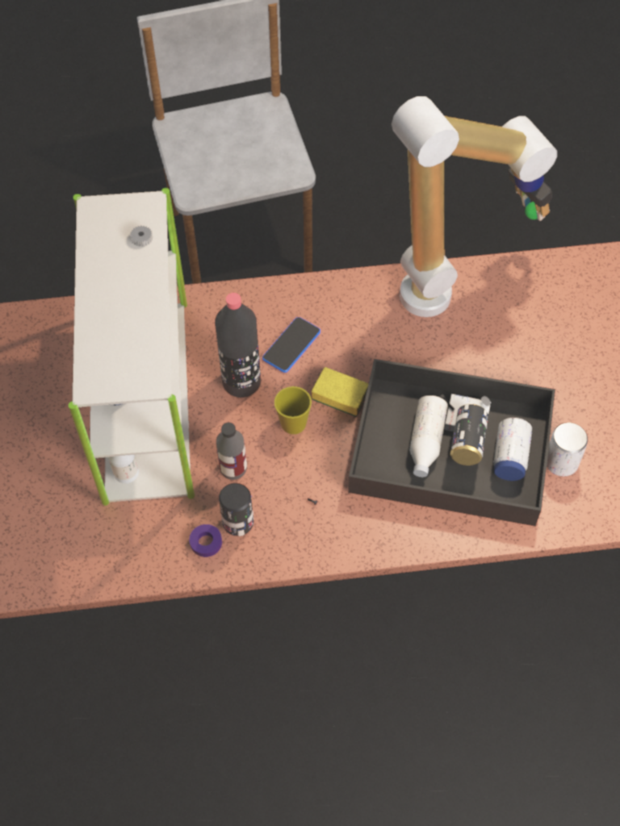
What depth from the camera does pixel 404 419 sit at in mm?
2621

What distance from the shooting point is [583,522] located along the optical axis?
2493 millimetres

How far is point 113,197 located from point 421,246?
0.664 m

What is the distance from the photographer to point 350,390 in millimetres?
2621

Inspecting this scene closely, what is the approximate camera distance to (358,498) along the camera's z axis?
2524 millimetres

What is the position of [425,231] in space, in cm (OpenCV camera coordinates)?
(24.6, -38.5, 252.4)

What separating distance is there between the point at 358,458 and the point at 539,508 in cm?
40.5

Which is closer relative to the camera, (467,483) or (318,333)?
(467,483)

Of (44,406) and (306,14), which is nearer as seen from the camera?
(44,406)

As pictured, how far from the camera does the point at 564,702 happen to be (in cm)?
325.6

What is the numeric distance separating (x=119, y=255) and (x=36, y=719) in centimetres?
149.2

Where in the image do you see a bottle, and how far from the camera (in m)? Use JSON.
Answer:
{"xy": [238, 348], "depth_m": 2.487}

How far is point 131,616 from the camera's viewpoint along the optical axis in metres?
3.392

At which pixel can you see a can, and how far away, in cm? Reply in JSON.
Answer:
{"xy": [469, 434], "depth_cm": 248.2}

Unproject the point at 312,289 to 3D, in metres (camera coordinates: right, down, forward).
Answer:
(0.007, -0.291, 2.809)

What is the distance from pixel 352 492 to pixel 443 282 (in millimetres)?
535

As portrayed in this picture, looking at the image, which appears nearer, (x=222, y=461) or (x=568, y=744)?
(x=222, y=461)

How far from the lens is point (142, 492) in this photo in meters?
2.525

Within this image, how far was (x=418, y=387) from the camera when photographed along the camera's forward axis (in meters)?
2.664
